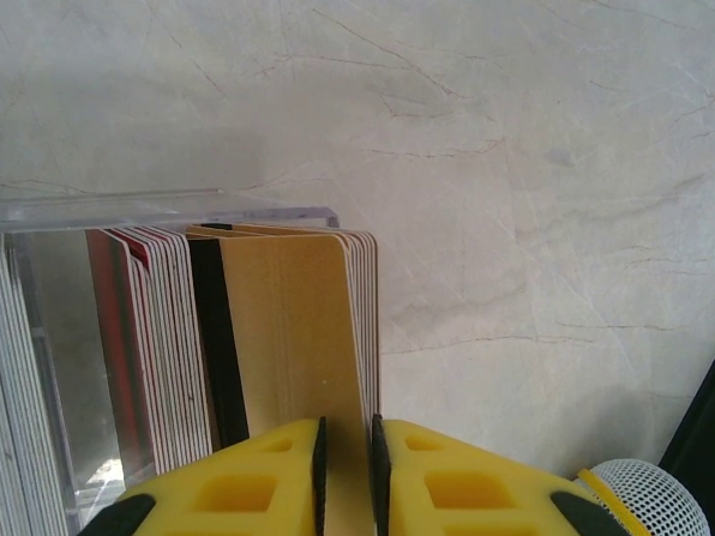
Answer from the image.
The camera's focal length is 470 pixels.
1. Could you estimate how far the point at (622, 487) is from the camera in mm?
About 196 millimeters from the camera.
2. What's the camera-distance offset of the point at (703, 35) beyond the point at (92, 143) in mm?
It's 54 millimeters farther away.
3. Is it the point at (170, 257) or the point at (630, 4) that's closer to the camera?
The point at (170, 257), I think.
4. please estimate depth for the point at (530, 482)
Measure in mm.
Somewhere near 66 millimeters.
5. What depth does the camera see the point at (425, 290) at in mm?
It's roughly 184 millimeters from the lens.
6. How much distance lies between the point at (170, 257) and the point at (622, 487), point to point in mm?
201 millimeters
